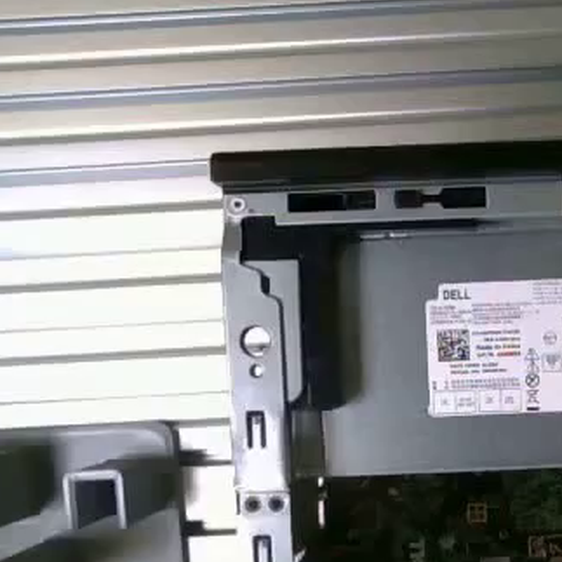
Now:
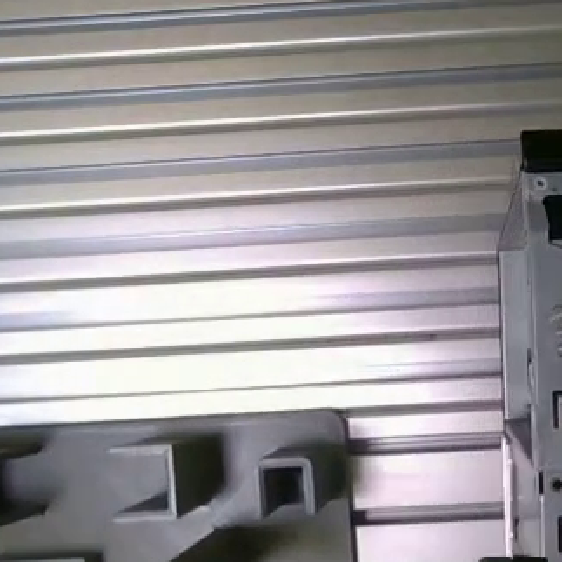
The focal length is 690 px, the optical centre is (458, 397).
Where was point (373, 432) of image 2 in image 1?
[205, 443]
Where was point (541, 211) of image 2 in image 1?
[238, 232]
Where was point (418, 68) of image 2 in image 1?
[241, 81]
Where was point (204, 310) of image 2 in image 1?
[32, 322]
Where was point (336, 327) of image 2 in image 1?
[163, 339]
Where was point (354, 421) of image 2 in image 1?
[185, 433]
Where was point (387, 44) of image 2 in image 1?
[209, 57]
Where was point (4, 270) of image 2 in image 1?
out of view
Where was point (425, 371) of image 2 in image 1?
hidden
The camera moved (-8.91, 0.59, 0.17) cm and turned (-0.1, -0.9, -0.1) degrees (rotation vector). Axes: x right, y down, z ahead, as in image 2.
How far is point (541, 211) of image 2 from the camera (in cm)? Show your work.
Match in image 1: (238, 232)
Lens distortion: small
Without the rotation = (238, 232) rotated by (0.1, 0.9, 0.1) degrees = (250, 231)
Disparity in x = 250 − 541 = -291 px
Pixels from centre = 250 − 458 = -208 px
Depth = (focal length × move right − pixels from centre × move ahead) ÷ disparity = (690 × (-8.91) − (-208) × 0.17) ÷ (-291) = (-6147.9 − (-35.36)) ÷ (-291) = -6112.54 ÷ (-291) = 21.0 cm
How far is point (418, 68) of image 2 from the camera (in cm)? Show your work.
Match in image 1: (241, 81)
Lens distortion: small
Without the rotation = (241, 81) rotated by (0.1, 0.9, 0.1) degrees = (253, 81)
Disparity in x = 253 − 418 = -165 px
Pixels from centre = 253 − 458 = -205 px
Depth = (focal length × move right − pixels from centre × move ahead) ÷ disparity = (690 × (-8.91) − (-205) × 0.17) ÷ (-165) = (-6147.9 − (-34.85)) ÷ (-165) = -6113.05 ÷ (-165) = 37.0 cm
